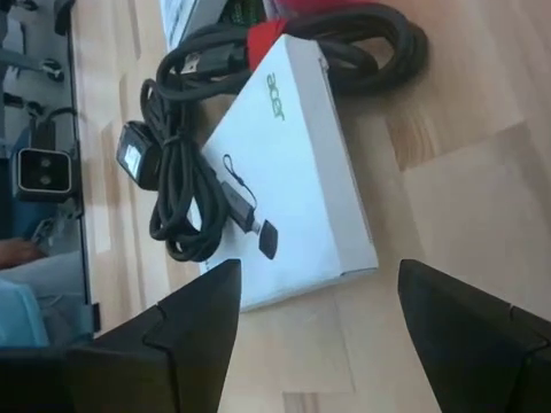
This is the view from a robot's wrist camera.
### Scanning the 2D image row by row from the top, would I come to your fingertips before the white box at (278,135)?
No.

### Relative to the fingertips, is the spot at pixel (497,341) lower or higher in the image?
The spot at pixel (497,341) is lower in the image.

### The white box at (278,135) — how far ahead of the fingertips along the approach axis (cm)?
Close to 3.5cm.

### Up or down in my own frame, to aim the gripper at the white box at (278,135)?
It's up in the gripper's frame.

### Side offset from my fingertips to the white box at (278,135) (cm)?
From here, 1.4cm to the left.

